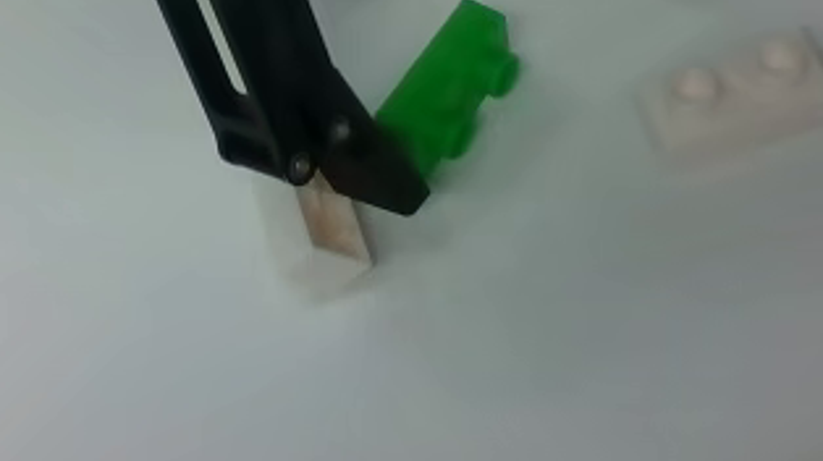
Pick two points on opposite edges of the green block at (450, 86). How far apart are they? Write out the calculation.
True span ~ 1.5 cm
Edges: (417, 60), (481, 110)
Apparent span = sqrt((481 - 417)**2 + (110 - 60)**2) = 81 px
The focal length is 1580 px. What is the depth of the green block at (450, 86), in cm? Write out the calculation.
Distance = focal length * true span / apparent span = 1580 * 1.5 / 81 = 29.3 cm
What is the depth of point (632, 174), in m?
0.289
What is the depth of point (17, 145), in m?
0.325
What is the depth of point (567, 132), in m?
0.297
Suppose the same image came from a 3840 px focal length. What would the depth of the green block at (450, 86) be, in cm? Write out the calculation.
Distance = focal length * true span / apparent span = 3840 * 1.5 / 81 = 71.1 cm
